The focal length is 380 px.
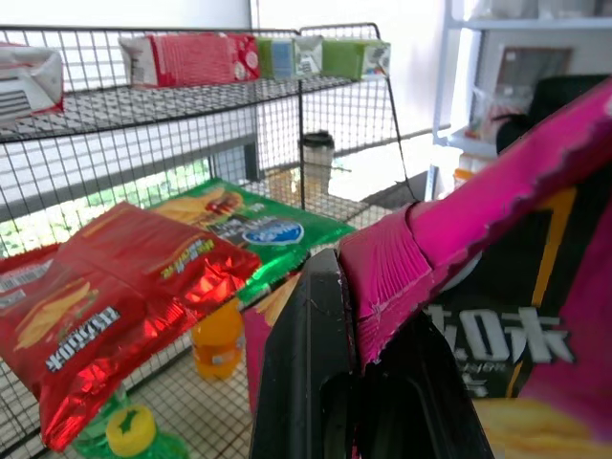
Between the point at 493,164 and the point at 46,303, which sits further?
the point at 46,303

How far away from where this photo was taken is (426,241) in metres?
0.066

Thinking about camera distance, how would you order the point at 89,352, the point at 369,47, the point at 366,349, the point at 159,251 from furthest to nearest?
the point at 369,47 > the point at 159,251 > the point at 89,352 > the point at 366,349

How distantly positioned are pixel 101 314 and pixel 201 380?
0.905 feet

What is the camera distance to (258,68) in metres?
0.385

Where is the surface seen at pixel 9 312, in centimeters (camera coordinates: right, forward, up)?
(-20.3, 25.4, -5.5)

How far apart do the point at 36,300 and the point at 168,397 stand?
0.790 feet

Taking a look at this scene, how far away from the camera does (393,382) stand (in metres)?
0.060

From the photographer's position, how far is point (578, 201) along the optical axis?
2.71 inches

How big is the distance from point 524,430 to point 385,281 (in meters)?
0.066

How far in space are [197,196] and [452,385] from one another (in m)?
0.382

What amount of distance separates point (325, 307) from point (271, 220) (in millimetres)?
297

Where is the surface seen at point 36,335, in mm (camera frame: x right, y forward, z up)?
(-161, 223, -62)

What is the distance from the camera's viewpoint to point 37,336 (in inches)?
8.73

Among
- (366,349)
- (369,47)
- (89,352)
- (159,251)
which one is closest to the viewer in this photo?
(366,349)

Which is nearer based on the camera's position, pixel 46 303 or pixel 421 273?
pixel 421 273

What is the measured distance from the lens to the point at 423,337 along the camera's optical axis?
68 millimetres

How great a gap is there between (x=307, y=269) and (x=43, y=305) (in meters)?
0.241

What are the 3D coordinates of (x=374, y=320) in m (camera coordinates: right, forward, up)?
(0.012, 0.066, -0.016)

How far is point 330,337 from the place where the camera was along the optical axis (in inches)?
2.44

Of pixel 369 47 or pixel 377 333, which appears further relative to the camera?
pixel 369 47

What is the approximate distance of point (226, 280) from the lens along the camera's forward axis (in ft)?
0.807

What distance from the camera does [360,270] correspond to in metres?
0.075
